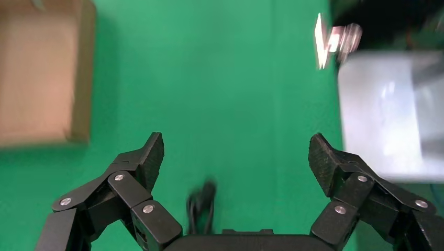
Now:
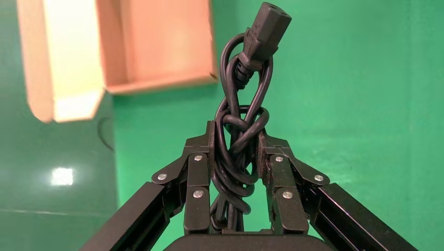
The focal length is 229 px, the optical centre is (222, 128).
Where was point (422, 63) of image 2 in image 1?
[284, 141]
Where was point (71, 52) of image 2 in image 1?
out of view
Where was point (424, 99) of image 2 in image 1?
[288, 175]
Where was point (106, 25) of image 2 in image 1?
out of view
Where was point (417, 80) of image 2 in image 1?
[281, 157]
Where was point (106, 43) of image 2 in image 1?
out of view
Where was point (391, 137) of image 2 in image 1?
[261, 212]
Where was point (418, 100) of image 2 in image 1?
[283, 176]
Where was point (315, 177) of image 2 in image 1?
on the gripper
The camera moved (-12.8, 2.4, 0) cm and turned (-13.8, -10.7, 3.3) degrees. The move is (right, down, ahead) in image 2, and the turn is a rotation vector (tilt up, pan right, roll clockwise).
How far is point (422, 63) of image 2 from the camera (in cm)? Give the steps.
Same point in image 1: (284, 141)
Lens distortion: small
Corrected for the turn = (284, 141) rotated by (13.8, 10.7, -3.3) degrees = (334, 79)
Shift in x = 334 - 422 = -88 px
Pixels from centre = 334 - 222 = 112 px
Depth = (focal length * move right - pixels from centre * move ahead) / shift = (229 * (-12.8) - 112 * 0) / (-88) = (-2931.2 - 0) / (-88) = -2931.2 / (-88) = 33.3 cm
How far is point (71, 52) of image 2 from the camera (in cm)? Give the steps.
Same point in image 1: out of view, so can't triangulate
Estimated depth ~ 40.7 cm
